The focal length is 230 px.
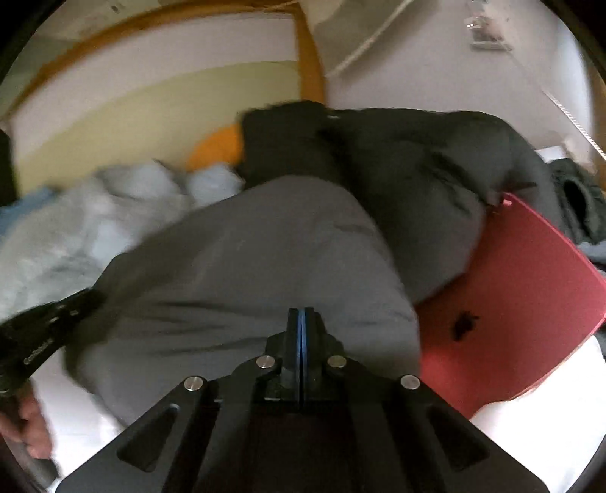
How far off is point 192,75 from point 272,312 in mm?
949

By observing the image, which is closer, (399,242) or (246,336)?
(246,336)

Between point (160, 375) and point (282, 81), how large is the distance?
3.358 feet

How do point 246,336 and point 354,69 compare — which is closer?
point 246,336

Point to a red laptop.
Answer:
(511, 296)

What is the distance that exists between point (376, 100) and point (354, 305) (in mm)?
696

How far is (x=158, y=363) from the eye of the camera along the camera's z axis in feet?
0.407

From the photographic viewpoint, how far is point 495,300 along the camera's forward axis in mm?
151

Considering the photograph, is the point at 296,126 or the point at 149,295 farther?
the point at 296,126

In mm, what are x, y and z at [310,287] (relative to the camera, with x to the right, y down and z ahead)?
(5, 19, 143)

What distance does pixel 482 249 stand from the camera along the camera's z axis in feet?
0.606

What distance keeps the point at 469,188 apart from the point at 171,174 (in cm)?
67.6

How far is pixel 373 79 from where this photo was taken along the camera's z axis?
0.532 m

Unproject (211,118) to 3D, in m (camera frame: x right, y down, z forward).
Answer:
(-0.348, -0.527, 0.733)

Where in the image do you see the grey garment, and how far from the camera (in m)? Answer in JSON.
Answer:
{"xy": [265, 266], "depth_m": 0.155}

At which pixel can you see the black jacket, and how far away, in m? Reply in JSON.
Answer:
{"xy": [417, 171], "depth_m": 0.241}

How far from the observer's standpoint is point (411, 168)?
0.813ft

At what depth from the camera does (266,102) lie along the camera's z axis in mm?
784

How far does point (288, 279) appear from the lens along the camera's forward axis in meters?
0.149

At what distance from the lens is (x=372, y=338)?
0.394ft
